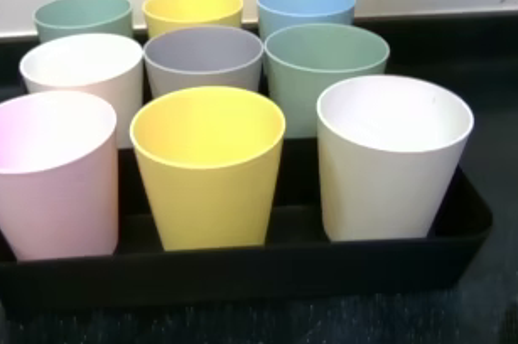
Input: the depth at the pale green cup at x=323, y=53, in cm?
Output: 37.1 cm or so.
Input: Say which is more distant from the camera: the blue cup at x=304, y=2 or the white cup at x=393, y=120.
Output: The blue cup is the farther one.
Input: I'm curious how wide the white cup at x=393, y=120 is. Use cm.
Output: About 6.7 cm across.
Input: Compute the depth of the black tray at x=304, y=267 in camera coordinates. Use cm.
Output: I'd say 27.2 cm.
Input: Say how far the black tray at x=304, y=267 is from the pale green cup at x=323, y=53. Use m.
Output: approx 0.162 m
